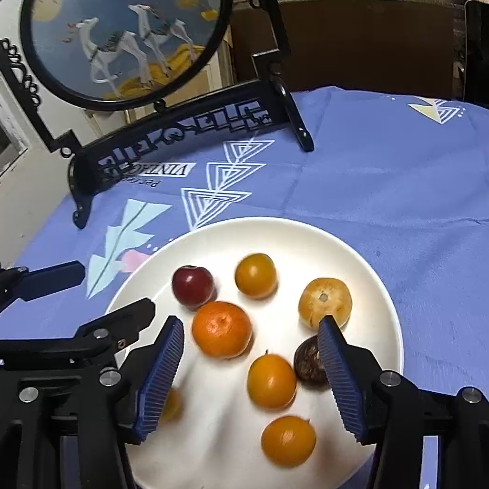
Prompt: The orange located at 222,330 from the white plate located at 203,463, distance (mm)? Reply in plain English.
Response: Roughly 109 millimeters in a straight line.

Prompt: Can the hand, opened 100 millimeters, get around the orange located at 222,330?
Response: yes

